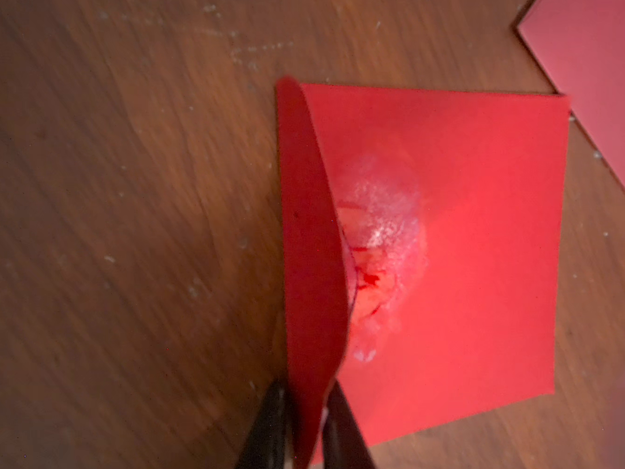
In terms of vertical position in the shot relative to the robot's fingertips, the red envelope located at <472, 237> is further up.
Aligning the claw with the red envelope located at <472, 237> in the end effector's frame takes 59 millimetres right and 29 millimetres up.
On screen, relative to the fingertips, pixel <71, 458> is lower.
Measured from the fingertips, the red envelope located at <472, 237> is 74 millimetres away.
